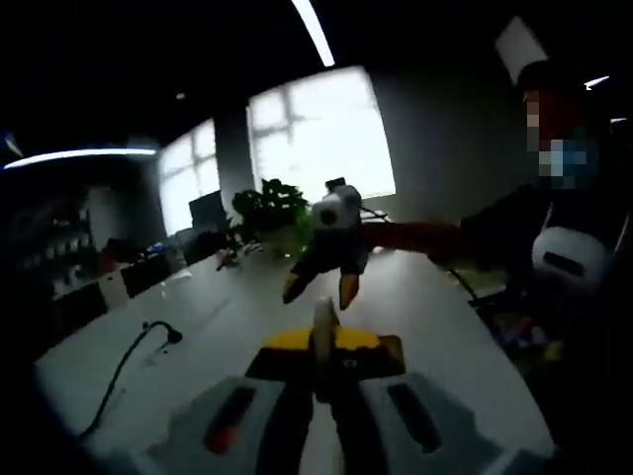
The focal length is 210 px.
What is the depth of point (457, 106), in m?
1.781
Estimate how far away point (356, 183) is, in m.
2.410
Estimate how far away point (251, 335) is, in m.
0.345
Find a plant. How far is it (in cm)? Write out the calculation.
Position in the image: (280, 207)
Endpoints: (267, 181), (271, 231)
Size in pixels = sqrt((271 - 267)^2 + (231 - 181)^2) = 50 px
True size: about 23.0 cm
Distance = focal length * true size / size in pixels = 210 * 23.0 / 50 = 96.6 cm
